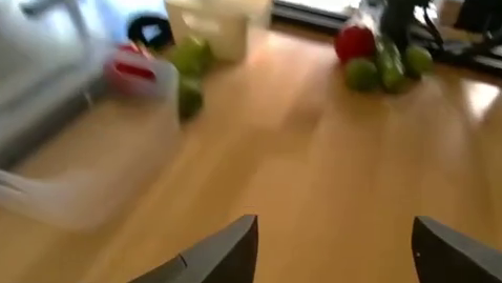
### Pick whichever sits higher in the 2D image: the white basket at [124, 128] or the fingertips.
the white basket at [124, 128]

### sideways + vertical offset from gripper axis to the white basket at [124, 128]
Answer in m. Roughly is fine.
left by 0.23 m; down by 0.04 m

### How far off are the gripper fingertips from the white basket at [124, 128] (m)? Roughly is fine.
about 0.40 m

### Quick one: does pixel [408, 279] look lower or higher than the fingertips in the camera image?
lower

